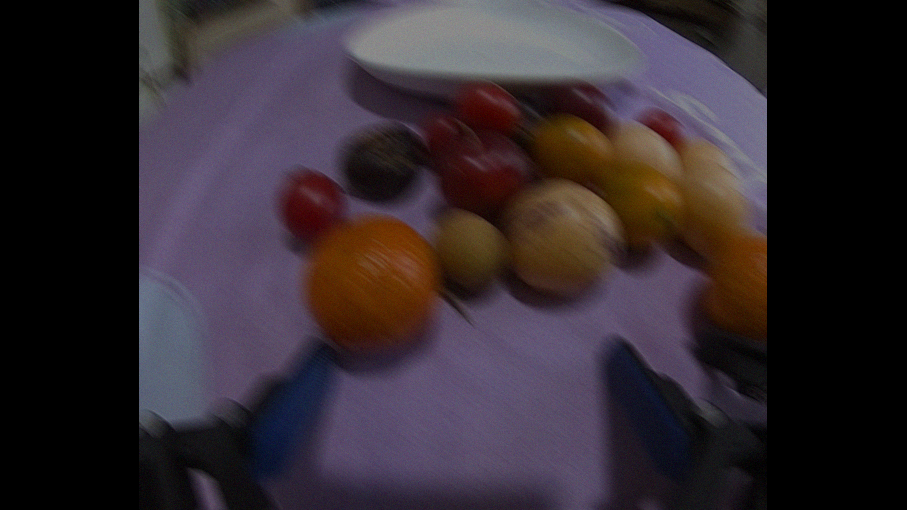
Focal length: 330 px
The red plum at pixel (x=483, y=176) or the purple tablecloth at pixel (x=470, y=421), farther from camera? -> the red plum
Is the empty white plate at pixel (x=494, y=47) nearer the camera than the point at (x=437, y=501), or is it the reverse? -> the point at (x=437, y=501)
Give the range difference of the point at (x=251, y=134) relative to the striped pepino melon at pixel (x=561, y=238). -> 11.0 cm
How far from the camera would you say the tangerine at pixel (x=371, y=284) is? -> 9.0 cm
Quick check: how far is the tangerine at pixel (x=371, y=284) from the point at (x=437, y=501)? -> 7.2 cm
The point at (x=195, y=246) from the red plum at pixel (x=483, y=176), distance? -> 16.5 cm
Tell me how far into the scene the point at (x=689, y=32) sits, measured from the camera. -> 93.8 cm
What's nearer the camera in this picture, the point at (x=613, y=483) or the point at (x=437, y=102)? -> the point at (x=613, y=483)
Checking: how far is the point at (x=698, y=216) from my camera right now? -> 11.5 cm
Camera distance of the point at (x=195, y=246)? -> 14.9 cm
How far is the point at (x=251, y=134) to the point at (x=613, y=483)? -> 30.2 cm
